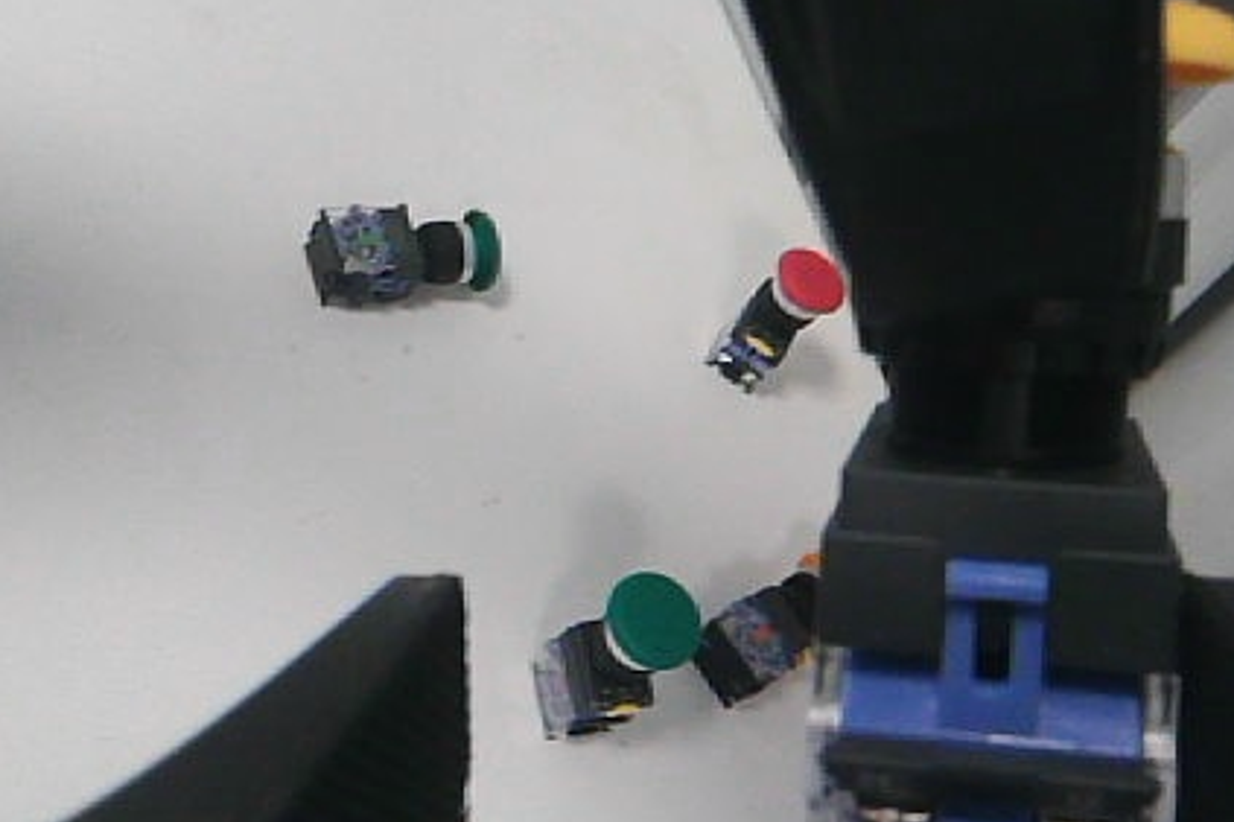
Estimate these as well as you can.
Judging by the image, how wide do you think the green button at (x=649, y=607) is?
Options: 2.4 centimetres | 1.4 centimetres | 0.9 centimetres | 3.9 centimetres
3.9 centimetres

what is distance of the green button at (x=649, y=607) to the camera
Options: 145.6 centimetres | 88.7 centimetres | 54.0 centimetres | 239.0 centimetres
54.0 centimetres

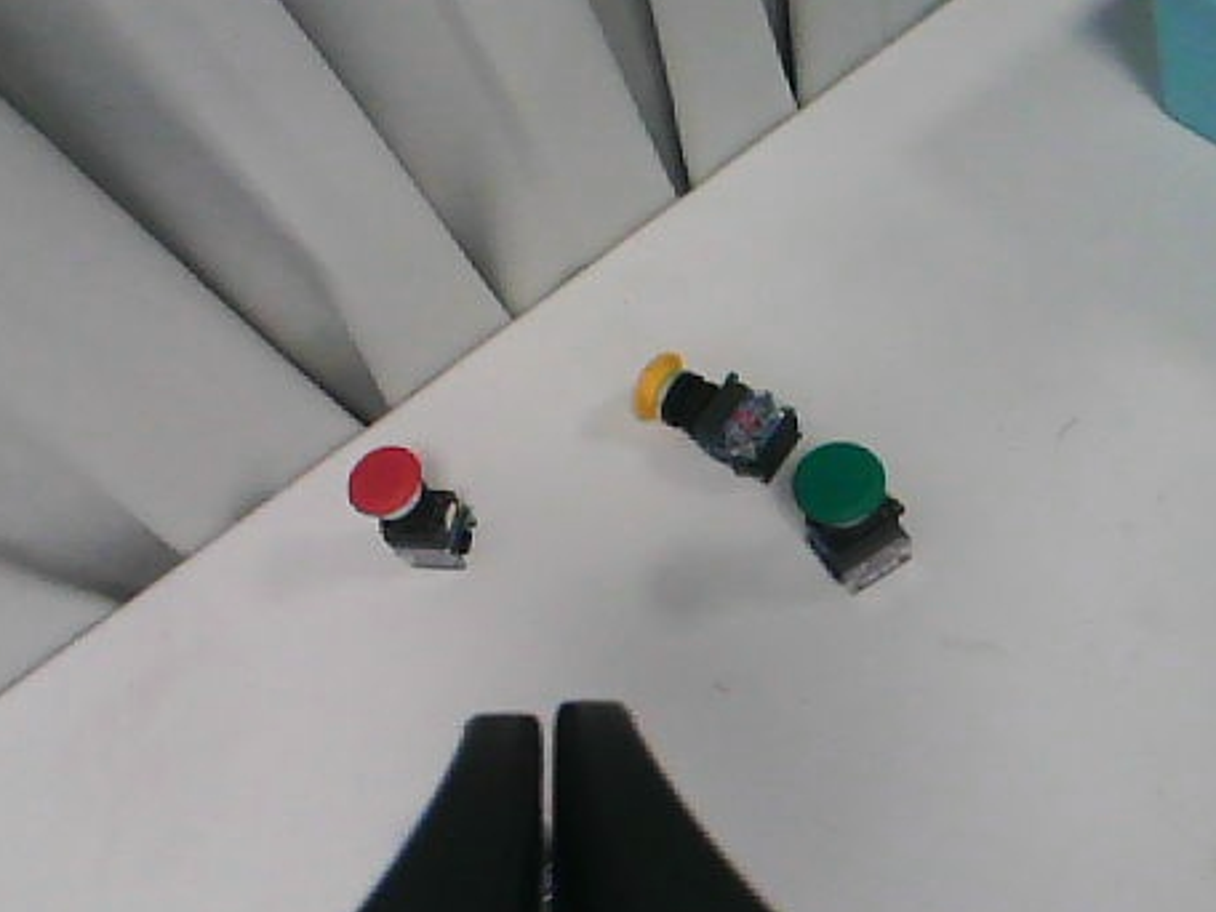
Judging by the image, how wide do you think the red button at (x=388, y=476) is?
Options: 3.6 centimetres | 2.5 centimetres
3.6 centimetres

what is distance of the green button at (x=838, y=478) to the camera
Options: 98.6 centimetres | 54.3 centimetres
54.3 centimetres

